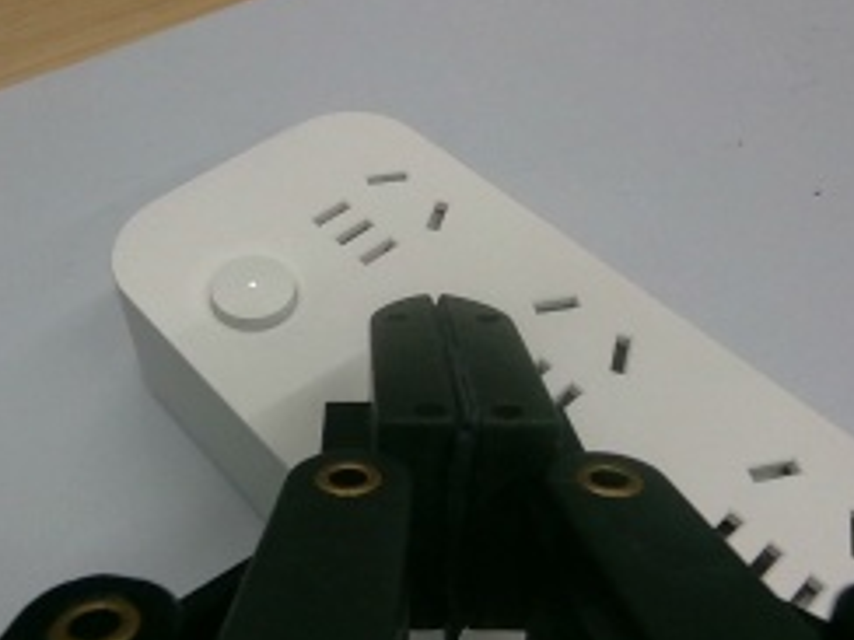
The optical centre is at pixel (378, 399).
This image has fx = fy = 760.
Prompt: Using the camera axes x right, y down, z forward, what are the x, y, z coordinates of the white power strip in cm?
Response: (-0.7, -3.2, 13.8)

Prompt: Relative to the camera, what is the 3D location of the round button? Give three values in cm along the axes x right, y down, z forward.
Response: (-2.1, -1.8, 12.6)

